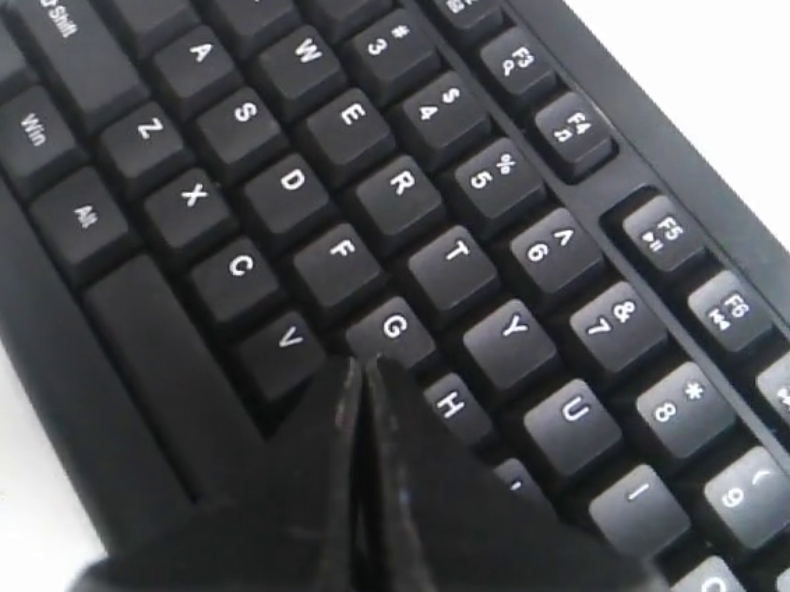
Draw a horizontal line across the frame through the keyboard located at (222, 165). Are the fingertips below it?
Yes.
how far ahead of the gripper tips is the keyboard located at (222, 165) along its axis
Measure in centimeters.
4.4cm.
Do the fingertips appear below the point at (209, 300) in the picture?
Yes.
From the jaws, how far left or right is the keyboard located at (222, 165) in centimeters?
Left by 2.9cm.
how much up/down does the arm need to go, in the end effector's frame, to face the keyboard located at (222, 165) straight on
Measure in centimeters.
Up by 3.9cm.
